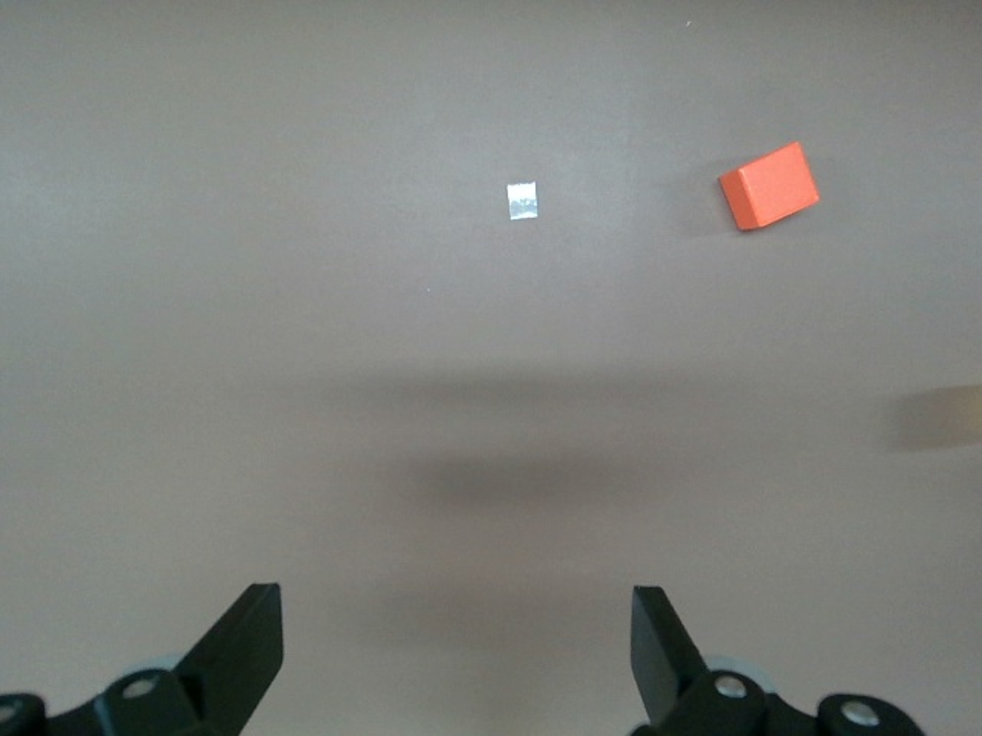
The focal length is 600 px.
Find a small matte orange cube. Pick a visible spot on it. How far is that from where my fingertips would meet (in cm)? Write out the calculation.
Where the fingertips would meet: at (458, 599), depth: about 16.4 cm
Small matte orange cube: at (772, 187), depth: about 45.6 cm
Ahead = object depth - fingertip depth = 45.6 - 16.4 = 29.2 cm
Right of the fingertips: about 22.4 cm
Down from the fingertips: about -20.7 cm
Total distance = sqrt(ahead^2 + right^2 + down^2) = sqrt(29.2^2 + 22.4^2 + (-20.7)^2) = 42.2 cm
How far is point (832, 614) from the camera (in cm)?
56.4
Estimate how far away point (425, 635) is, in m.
0.592
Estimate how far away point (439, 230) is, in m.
0.523
